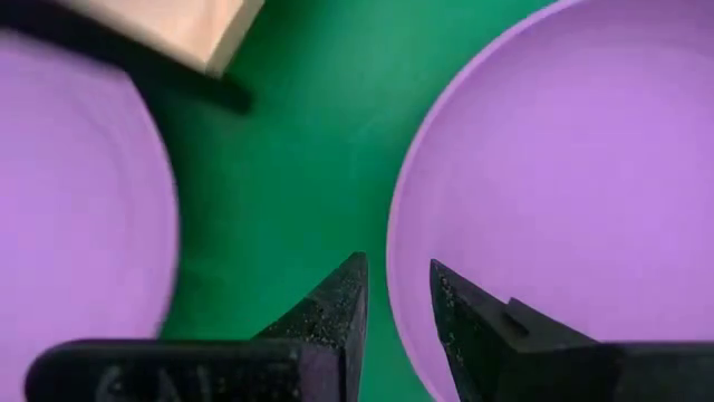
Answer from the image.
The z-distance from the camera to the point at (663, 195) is 146mm.
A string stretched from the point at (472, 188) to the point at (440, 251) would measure 29mm.
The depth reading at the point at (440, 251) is 150mm.
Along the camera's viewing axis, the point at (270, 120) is 151mm out.
